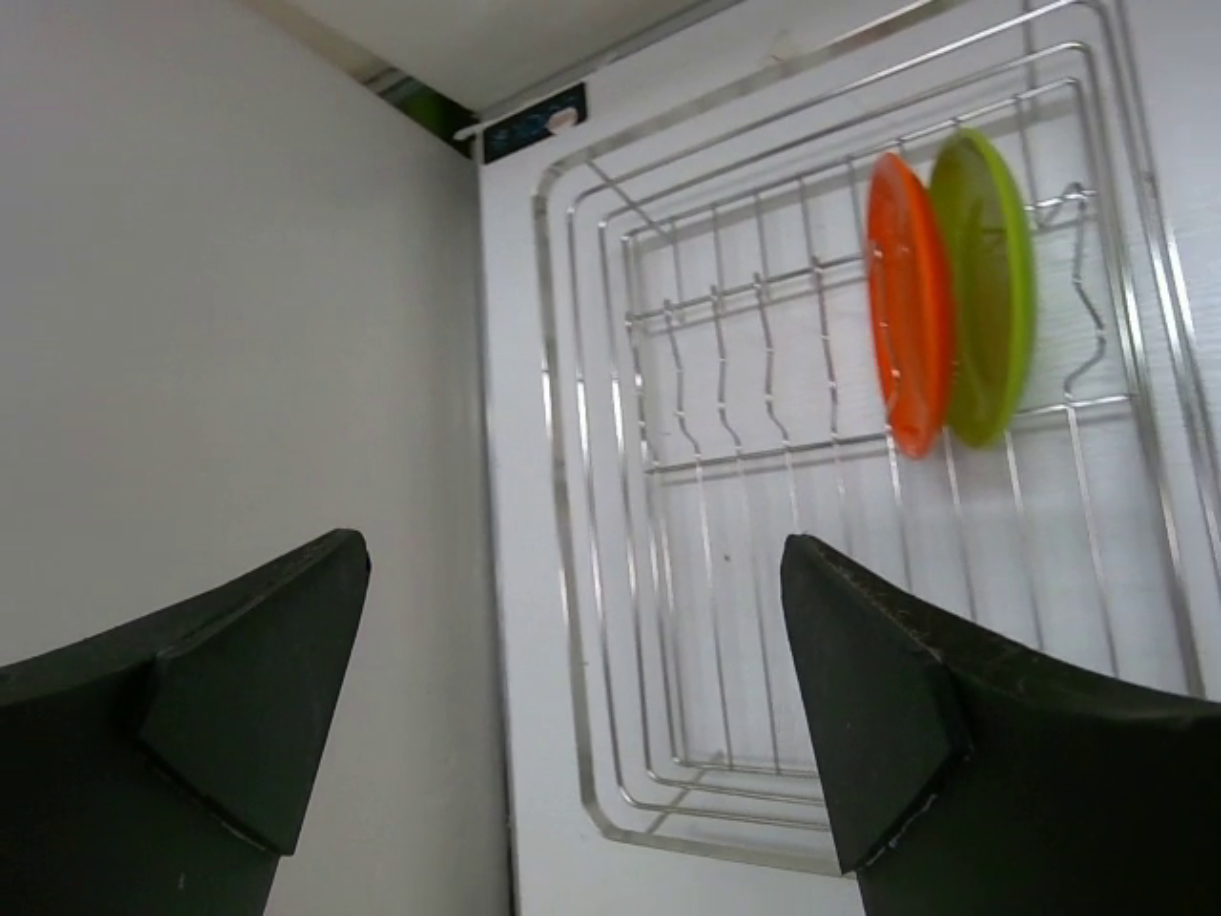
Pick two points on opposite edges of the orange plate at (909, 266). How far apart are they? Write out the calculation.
Physical span ≈ 13.3 cm
Edge pixels: (902, 162), (921, 455)
Apparent span = √((921 − 902)² + (455 − 162)²) = 294 px
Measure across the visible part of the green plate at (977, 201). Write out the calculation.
Physical span ≈ 13.1 cm
Edge pixels: (974, 131), (999, 435)
Apparent span = √((999 − 974)² + (435 − 131)²) = 305 px
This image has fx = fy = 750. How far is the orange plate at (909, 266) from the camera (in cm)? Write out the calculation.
Depth = focal length × physical span ÷ apparent span = 750 × 13.3 ÷ 294 = 33.9 cm
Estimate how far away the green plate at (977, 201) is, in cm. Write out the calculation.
Depth = focal length × physical span ÷ apparent span = 750 × 13.1 ÷ 305 = 32.2 cm
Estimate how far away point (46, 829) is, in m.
0.067
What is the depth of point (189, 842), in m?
0.089
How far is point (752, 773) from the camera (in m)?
0.478
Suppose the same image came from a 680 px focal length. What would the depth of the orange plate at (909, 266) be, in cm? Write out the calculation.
Depth = focal length × physical span ÷ apparent span = 680 × 13.3 ÷ 294 = 30.8 cm
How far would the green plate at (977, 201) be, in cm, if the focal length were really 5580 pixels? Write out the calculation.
Depth = focal length × physical span ÷ apparent span = 5580 × 13.1 ÷ 305 = 239.7 cm
